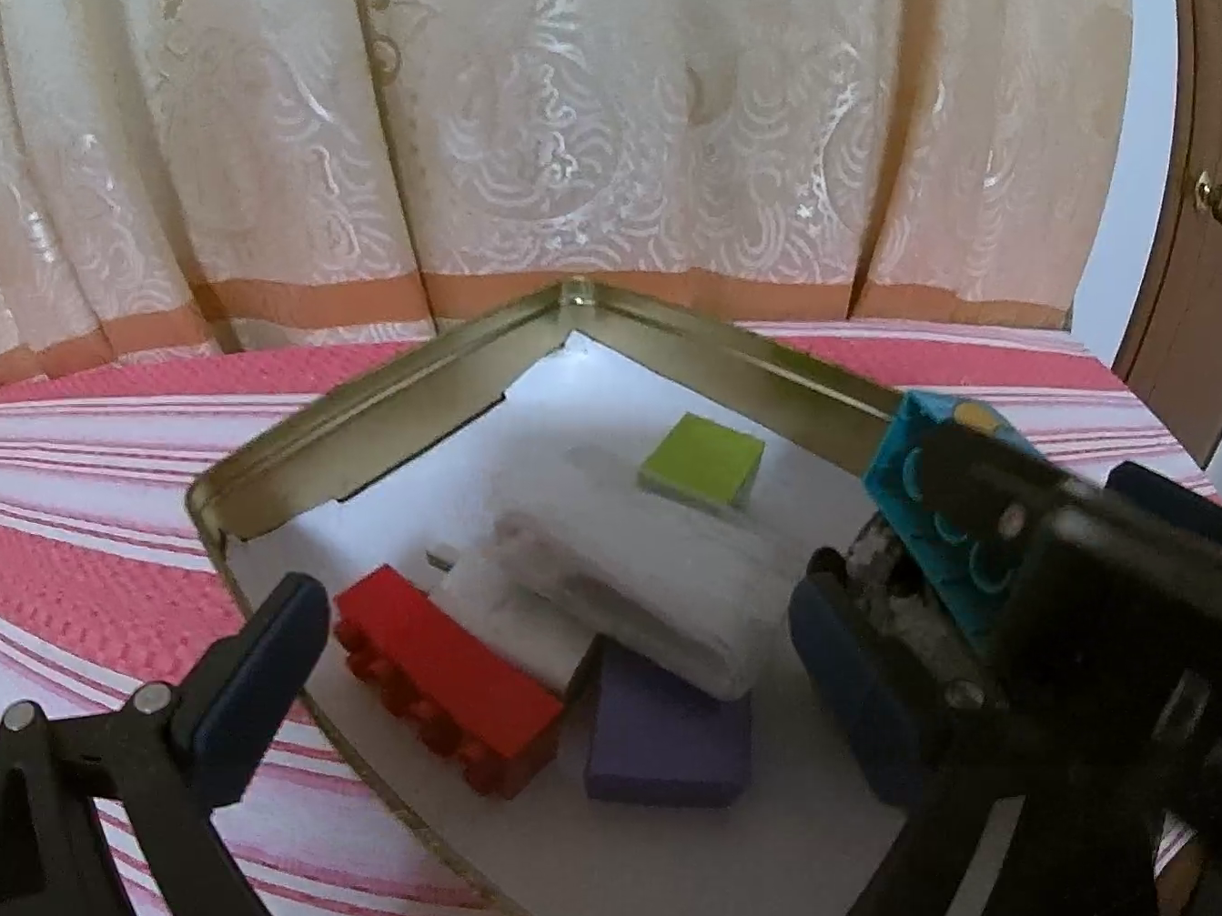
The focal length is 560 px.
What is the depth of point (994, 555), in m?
0.090
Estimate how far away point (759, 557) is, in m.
0.136
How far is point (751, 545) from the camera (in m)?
0.140
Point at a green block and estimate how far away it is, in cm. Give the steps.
Location: (701, 458)
Edges: (656, 446), (753, 482)
Span in pixels = √((753 - 656)² + (482 - 446)²) = 103 px
Physical span ≈ 3.4 cm
Depth = focal length × physical span / span in pixels = 560 × 3.4 / 103 = 18.5 cm
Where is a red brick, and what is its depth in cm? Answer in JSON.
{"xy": [447, 681], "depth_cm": 11.6}
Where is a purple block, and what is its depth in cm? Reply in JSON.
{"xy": [665, 745], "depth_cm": 11.3}
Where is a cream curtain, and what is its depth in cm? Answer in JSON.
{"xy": [483, 72], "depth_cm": 23.5}
